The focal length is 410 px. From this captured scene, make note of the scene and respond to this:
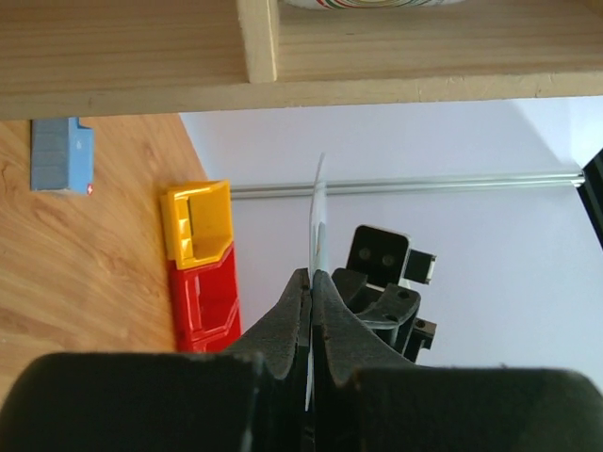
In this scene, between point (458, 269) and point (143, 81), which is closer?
point (143, 81)

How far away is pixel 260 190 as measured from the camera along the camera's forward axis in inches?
40.61

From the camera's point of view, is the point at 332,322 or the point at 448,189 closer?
the point at 332,322

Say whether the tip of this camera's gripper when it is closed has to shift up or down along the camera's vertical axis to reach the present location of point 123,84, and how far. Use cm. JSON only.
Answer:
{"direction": "up", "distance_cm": 9.1}

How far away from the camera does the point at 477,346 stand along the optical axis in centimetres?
85.4

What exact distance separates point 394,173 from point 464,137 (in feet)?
0.62

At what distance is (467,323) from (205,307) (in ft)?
1.83

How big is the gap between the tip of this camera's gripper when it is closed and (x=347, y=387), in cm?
10.9

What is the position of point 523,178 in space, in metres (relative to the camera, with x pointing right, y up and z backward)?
(0.560, 0.120, -1.006)

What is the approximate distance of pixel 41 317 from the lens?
1.125 ft

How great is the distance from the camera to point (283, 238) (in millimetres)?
987

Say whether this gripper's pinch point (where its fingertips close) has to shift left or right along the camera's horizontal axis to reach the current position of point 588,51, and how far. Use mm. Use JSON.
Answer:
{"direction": "right", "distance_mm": 149}

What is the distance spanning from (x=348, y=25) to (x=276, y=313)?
20.4 cm

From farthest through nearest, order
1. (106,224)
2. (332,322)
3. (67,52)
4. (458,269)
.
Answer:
(458,269) > (106,224) > (67,52) > (332,322)

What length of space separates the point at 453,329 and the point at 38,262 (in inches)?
30.98

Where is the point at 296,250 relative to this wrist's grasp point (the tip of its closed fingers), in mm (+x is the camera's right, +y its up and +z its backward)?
(-15, -38, -822)

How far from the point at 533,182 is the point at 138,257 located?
0.94m

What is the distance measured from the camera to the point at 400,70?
0.21 metres

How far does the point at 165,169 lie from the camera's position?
2.178 feet

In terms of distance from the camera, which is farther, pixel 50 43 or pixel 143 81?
pixel 50 43

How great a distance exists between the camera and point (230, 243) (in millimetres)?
756

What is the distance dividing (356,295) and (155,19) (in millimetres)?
215

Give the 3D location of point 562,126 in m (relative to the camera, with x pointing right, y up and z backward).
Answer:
(0.564, 0.215, -0.855)

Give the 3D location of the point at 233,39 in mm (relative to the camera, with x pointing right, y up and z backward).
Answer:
(-38, 105, -231)

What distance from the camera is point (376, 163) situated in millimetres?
962

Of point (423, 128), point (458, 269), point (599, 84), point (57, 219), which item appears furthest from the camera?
point (458, 269)

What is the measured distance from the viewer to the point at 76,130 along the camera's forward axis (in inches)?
13.86
